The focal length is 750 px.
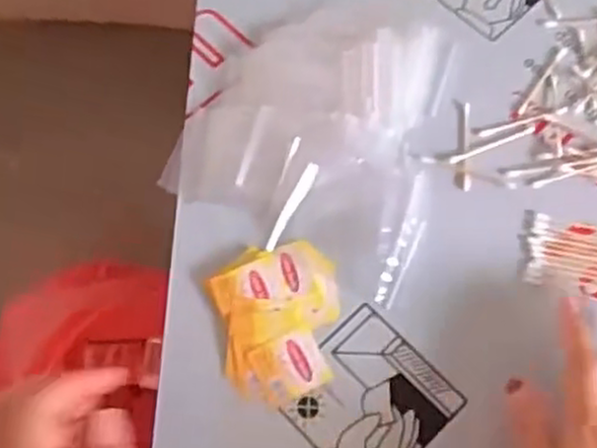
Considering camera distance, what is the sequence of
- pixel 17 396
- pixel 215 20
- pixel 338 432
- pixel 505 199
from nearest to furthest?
1. pixel 17 396
2. pixel 338 432
3. pixel 505 199
4. pixel 215 20

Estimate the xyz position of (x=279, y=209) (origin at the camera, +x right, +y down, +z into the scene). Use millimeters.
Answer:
(-13, -10, 523)

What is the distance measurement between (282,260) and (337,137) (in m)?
0.10

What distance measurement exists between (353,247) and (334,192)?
41 millimetres

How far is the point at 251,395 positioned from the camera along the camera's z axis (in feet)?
1.58

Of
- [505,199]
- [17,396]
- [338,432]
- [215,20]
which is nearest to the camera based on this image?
[17,396]

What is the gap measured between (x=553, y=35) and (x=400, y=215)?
20.8 cm

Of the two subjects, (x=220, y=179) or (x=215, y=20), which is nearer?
(x=220, y=179)

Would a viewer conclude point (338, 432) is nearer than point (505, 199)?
Yes

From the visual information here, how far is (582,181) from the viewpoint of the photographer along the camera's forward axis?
53.0cm

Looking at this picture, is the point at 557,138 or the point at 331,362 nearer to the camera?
the point at 331,362

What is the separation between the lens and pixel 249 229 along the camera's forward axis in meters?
0.52

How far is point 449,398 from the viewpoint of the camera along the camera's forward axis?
18.78 inches

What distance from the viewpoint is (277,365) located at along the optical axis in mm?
485

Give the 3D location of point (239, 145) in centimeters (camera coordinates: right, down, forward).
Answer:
(-4.2, -5.6, 54.2)

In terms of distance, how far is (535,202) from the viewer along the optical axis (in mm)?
527

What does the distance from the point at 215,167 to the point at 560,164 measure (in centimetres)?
24.9

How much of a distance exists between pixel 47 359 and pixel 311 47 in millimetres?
366

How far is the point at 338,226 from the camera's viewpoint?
0.52 meters

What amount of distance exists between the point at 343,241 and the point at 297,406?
0.11 m

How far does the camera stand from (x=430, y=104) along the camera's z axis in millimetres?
561

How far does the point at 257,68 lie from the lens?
0.57 meters

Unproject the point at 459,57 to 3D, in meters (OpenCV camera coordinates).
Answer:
(0.125, -0.129, 0.576)
